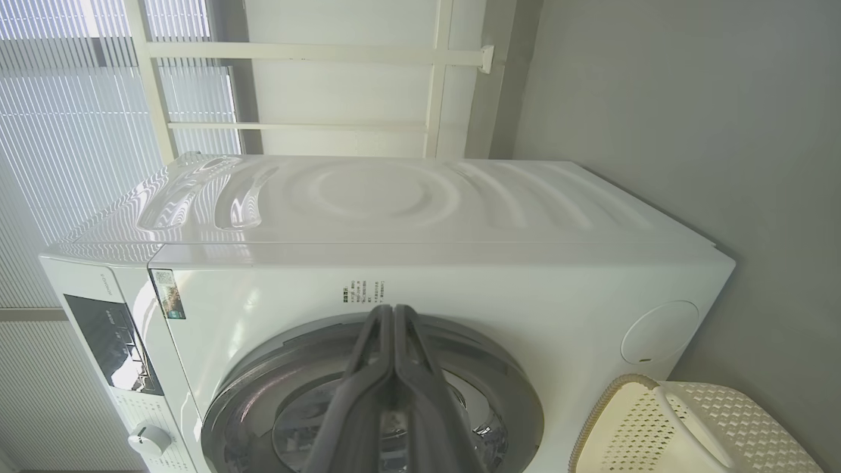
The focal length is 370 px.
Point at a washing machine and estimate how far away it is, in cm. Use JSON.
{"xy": [223, 277], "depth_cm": 40.9}
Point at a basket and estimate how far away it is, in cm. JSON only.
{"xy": [688, 462], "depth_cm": 53.2}
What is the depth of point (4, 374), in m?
1.79
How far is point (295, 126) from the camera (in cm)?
122.5
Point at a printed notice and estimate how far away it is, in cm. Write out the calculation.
Pixel: (365, 290)
Endpoints: (342, 292), (384, 292)
Size in the image = 384 − 342 = 42 px
Physical size ≈ 4.8 cm
Distance = focal length × physical size ÷ size in the image = 370 × 4.8 ÷ 42 = 42.3 cm
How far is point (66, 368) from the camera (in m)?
1.79
